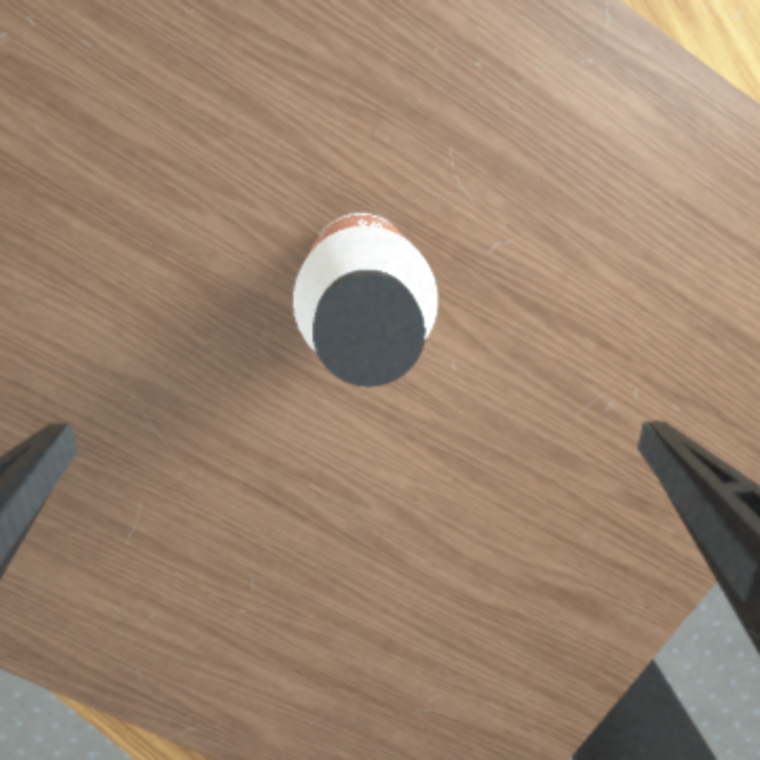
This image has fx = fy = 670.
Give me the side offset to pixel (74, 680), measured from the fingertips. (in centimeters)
Maybe 16.2 centimeters left.
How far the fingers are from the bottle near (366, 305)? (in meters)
The fingertips are 0.067 meters from the bottle near (366, 305).
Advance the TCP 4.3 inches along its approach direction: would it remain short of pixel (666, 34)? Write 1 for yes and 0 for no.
1
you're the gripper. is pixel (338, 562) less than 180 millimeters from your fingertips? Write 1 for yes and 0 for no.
0
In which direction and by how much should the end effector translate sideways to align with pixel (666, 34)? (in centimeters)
Looks like 13.4 centimeters right.
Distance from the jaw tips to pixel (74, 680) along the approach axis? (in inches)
It's 6.6 inches.
